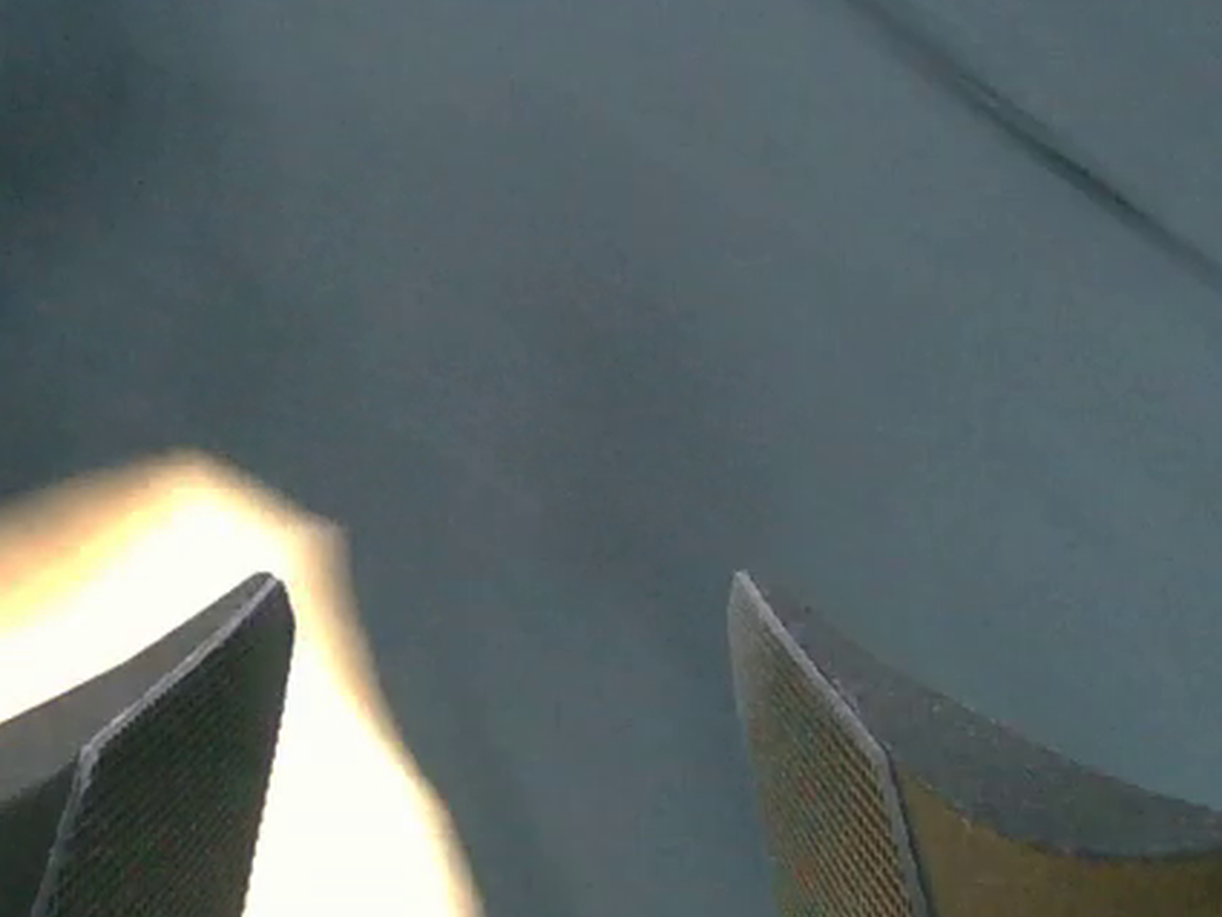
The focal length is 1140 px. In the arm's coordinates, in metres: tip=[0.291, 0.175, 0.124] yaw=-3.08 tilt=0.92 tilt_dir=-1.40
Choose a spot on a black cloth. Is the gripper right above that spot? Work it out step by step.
Black cloth: at (881, 182)
Going straight down, the gripper lands at: (593, 555)
Error right in the picture ≈ 0.063 m
Error up in the picture ≈ 0.079 m
Picture right, in the arm's axes = (cos(yaw), sin(yaw)) = (cos(-3.08), sin(-3.08)) = (-0.998, -0.062)
Picture up, in the arm's axes = (-sin(yaw), cos(yaw)) = (0.062, -0.998)
Move = error right · picture right + error up · picture up = 0.063 · (-0.998, -0.062) + 0.079 · (0.062, -0.998) = (-0.058, -0.083) m
New position = tip + move = (0.291, 0.175) + (-0.058, -0.083) = (0.233, 0.092) m
Length of the move = √((-0.058)² + (-0.083)²) = 0.101 m
Lined up (within 0.02 m)? 0.101 ≥ 0.02, so no
